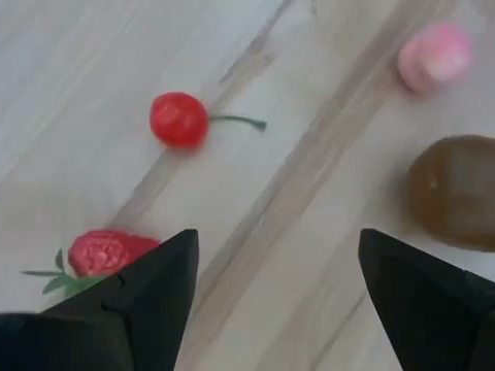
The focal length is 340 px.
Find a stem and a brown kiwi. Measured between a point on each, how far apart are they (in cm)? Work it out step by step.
Stem: pixel (239, 119), depth ≈ 15.9 cm
Brown kiwi: pixel (487, 193), depth ≈ 13.3 cm
Difference in the image plane ≈ 10.6 cm
Depth difference = 15.9 - 13.3 = 2.6 cm
Total distance = sqrt(difference in the image plane^2 + depth difference^2) = sqrt(10.6^2 + 2.6^2) = 10.9 cm
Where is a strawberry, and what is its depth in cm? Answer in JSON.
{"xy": [104, 253], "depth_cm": 12.3}
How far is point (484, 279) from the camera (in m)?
0.07
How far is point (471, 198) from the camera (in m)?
0.13
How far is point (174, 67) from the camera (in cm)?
15.5
